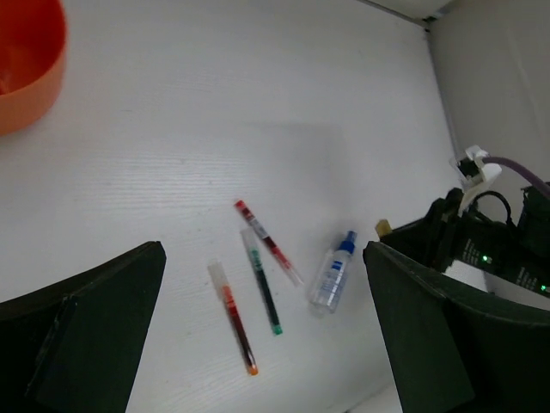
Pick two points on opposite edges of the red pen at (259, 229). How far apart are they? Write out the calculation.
Actual span ≈ 14.1 cm
Edges: (238, 201), (300, 283)
Span in pixels = √((300 − 238)² + (283 − 201)²) = 103 px
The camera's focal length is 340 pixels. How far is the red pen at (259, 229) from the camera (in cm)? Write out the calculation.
Depth = focal length × actual span ÷ span in pixels = 340 × 14.1 ÷ 103 = 46.5 cm
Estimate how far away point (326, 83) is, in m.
0.570
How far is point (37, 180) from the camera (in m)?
0.318
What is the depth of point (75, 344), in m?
0.085
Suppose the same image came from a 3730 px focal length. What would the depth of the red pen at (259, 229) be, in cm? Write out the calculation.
Depth = focal length × actual span ÷ span in pixels = 3730 × 14.1 ÷ 103 = 510.6 cm
